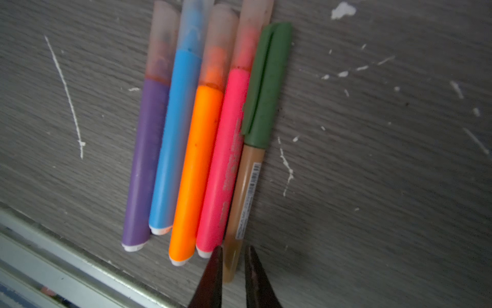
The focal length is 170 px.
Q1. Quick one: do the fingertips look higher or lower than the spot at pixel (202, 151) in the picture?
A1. Lower.

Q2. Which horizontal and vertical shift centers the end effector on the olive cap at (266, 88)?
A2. 1.2 cm right, then 7.8 cm up.

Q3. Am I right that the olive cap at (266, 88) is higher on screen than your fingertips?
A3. Yes.

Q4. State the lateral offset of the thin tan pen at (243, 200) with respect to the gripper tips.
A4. 0.2 cm right.

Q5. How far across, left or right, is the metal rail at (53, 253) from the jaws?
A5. 14.4 cm left.

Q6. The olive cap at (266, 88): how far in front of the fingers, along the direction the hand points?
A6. ~2.3 cm.

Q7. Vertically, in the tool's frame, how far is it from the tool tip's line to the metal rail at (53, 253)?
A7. 3.5 cm down.

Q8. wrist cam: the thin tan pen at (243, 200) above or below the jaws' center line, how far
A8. 2.7 cm up.

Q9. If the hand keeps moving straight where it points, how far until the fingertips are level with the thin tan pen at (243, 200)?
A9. ~0.9 cm.

